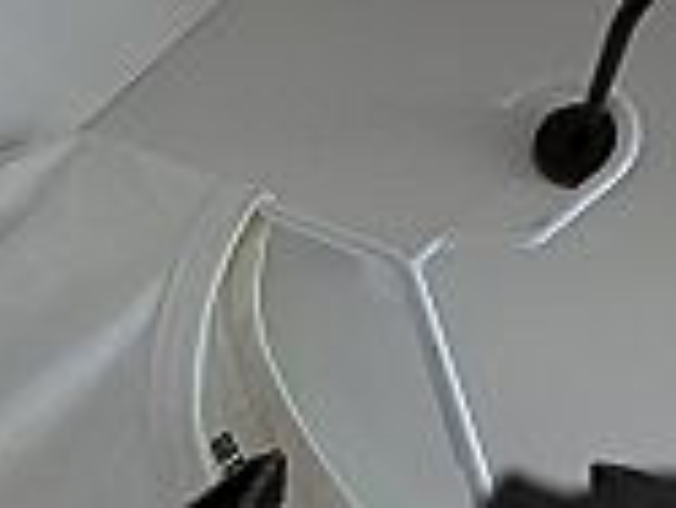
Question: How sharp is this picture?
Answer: Blurry and low resolution

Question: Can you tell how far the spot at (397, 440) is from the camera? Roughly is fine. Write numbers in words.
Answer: twenty-three centimetres

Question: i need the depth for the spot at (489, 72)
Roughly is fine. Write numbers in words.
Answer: twenty-nine centimetres

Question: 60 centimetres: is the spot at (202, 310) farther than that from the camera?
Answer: no

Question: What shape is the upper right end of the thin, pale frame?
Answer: It curves round like a hook.

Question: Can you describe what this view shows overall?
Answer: A pale, draped fabric item with curved edges is on the left, next to a thin, light-coloured frame that looks like a hanger. The frame reaches up to a dark round object on the right, against a plain grey background. Dark, jagged-looking parts show along the bottom edge.

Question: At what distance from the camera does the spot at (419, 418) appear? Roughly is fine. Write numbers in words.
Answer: twenty-three centimetres

